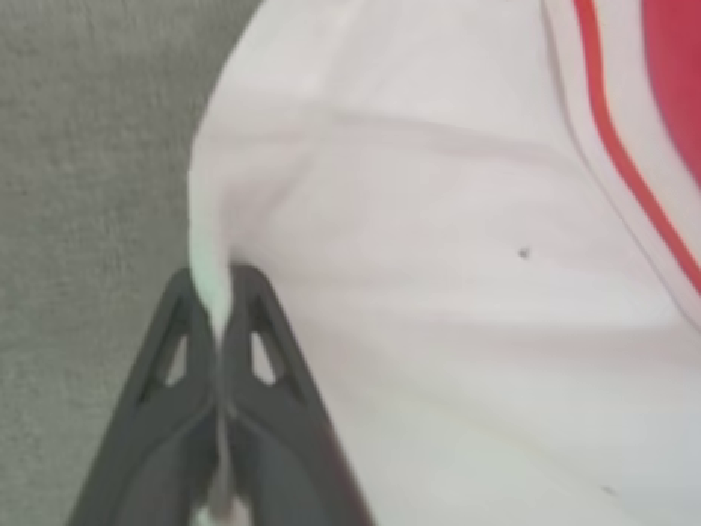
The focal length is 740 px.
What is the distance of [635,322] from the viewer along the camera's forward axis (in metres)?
0.17

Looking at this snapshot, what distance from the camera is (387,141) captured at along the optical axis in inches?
5.84

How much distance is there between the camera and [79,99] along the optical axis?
0.15 metres

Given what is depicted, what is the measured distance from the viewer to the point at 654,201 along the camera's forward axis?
16.4 cm

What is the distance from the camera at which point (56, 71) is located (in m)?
0.15

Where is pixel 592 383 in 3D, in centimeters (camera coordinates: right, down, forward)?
(4.9, 2.4, 16.7)

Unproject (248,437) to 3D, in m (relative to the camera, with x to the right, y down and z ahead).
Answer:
(-0.010, 0.017, 0.075)

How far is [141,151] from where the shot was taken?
0.505ft

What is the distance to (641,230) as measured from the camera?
0.549ft

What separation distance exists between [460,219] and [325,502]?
97 mm

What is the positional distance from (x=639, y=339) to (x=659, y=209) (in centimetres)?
2.8

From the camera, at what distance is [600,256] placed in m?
0.17

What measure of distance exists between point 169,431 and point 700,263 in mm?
134

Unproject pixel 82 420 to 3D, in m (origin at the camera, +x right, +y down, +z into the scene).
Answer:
(-0.059, 0.035, 0.163)

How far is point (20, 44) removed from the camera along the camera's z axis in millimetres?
148
